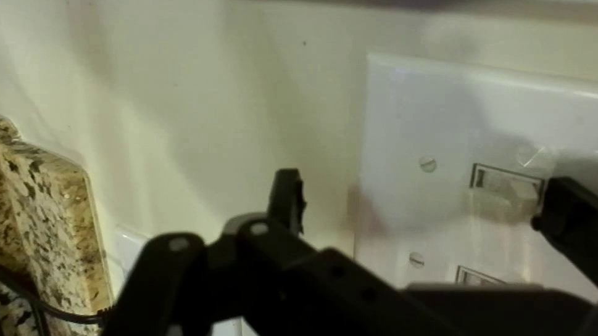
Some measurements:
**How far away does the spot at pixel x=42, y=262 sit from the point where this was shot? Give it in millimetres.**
431 millimetres

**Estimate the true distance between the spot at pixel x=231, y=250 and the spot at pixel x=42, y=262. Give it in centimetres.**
38.4 centimetres

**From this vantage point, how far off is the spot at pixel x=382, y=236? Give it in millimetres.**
203 millimetres

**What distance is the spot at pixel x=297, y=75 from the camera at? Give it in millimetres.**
206 millimetres

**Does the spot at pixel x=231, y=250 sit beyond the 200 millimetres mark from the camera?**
No

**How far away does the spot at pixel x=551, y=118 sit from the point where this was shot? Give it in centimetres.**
14.3 centimetres

